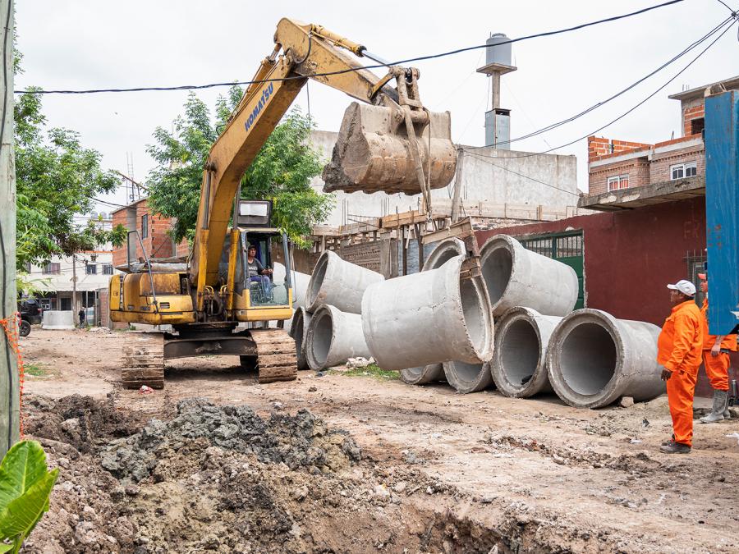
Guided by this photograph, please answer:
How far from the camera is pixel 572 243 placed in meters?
13.1

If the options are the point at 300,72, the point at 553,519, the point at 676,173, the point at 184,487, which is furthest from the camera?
the point at 676,173

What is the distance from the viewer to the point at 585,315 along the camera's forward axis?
32.5 feet

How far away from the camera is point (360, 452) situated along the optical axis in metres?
6.89

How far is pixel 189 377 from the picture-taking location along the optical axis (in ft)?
45.7

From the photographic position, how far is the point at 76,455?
6.66 meters

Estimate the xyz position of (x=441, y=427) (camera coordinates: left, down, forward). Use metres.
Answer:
(-0.77, 1.61, 8.41)

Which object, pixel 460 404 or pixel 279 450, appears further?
pixel 460 404

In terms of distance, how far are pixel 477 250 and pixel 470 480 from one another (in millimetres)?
2617

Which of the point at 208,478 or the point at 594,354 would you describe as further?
the point at 594,354

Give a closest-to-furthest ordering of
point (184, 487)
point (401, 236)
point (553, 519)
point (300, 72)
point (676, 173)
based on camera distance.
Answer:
point (553, 519), point (184, 487), point (300, 72), point (401, 236), point (676, 173)

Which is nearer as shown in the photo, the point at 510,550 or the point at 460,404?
the point at 510,550

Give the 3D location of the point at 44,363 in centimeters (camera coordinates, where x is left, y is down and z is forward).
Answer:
(675, 180, 1684)

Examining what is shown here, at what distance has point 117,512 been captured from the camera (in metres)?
5.53

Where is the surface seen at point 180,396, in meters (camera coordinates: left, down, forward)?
(2.69, 1.71, 11.40)

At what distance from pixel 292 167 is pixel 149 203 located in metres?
3.88

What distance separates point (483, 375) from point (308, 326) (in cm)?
481

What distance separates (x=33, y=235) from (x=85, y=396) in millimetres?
4645

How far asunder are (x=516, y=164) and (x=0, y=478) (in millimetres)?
26822

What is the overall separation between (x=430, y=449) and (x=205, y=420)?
2.11 m

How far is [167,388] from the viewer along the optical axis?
12.3 meters

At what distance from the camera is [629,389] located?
31.2ft

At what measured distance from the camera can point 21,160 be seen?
16919 millimetres
